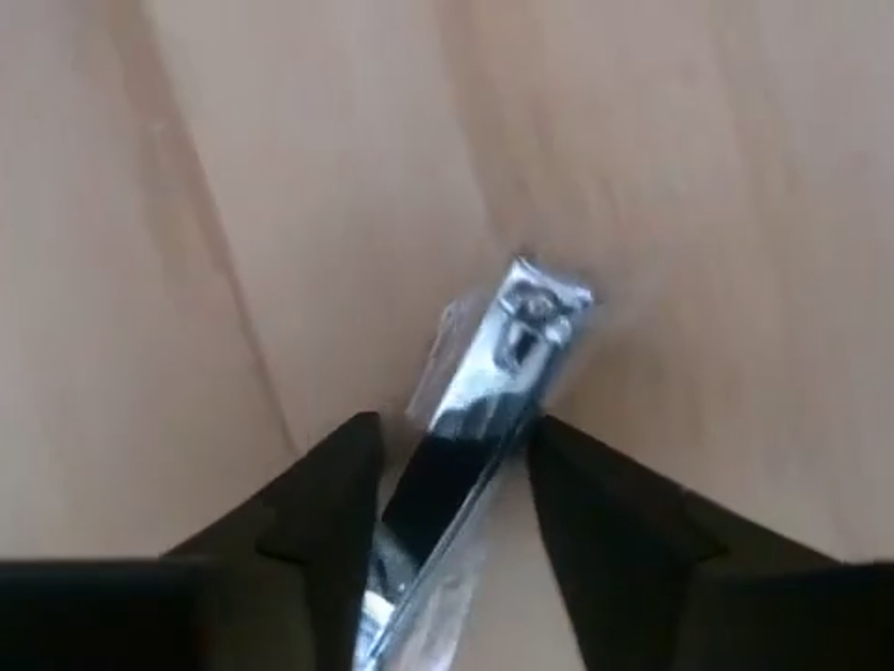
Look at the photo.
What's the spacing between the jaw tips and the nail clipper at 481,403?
The nail clipper at 481,403 is 1.5 cm away.
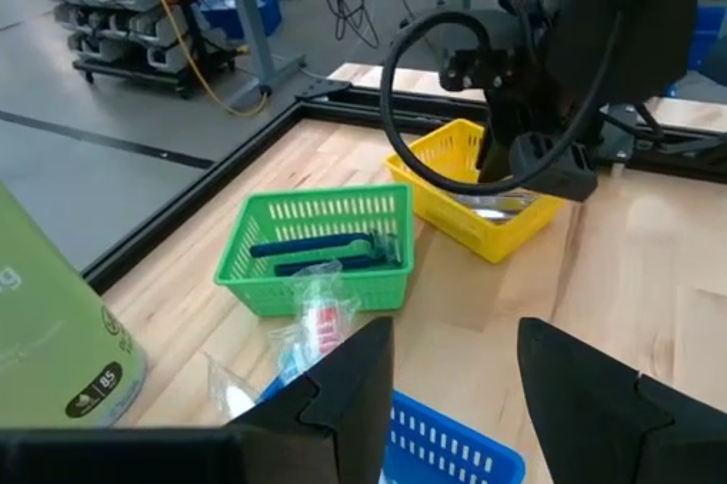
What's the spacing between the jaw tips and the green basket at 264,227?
The green basket at 264,227 is 35.9 cm away.
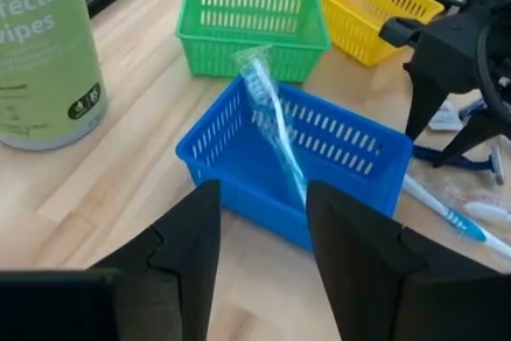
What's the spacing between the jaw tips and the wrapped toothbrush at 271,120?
The wrapped toothbrush at 271,120 is 20.1 cm away.
